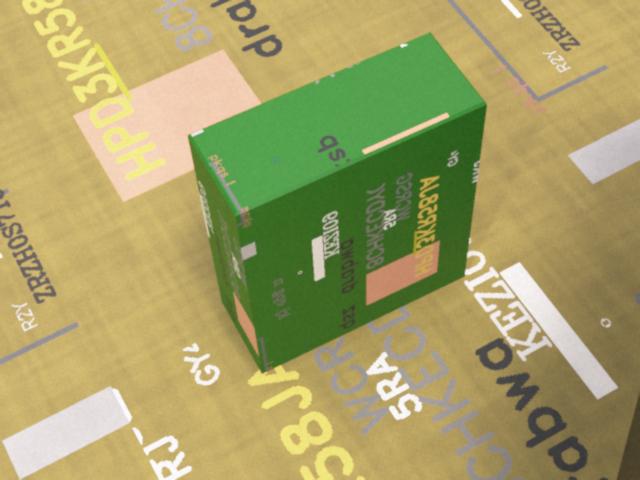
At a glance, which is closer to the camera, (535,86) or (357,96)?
(357,96)

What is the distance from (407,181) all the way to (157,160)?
0.126 meters

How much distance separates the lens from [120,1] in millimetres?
466

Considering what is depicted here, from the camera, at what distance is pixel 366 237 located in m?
0.340

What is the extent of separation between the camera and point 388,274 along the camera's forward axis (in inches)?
14.31

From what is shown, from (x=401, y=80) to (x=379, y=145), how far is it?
2.3cm

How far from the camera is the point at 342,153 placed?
0.308 meters

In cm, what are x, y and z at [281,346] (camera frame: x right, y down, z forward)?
(-1.2, 3.3, 36.6)

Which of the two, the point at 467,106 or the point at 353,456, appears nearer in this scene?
the point at 467,106

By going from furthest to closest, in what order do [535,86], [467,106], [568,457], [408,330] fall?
1. [535,86]
2. [408,330]
3. [568,457]
4. [467,106]

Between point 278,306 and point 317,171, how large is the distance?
0.184ft

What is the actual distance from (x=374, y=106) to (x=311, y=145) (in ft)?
0.069

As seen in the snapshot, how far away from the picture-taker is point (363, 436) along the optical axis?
36.2 cm

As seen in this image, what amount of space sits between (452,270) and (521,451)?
62mm

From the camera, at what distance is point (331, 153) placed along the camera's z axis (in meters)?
0.308

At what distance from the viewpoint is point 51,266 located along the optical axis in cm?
40.0

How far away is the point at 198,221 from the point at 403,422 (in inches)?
4.00

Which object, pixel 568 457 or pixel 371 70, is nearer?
pixel 371 70

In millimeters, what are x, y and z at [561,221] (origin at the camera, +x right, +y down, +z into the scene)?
(82, -6, 402)

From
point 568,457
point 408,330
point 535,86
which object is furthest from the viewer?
point 535,86

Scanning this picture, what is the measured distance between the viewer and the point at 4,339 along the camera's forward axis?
0.385 m

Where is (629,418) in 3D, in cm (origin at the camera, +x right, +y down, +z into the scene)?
(9.5, 5.5, 36.2)

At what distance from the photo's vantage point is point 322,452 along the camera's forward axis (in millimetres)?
360
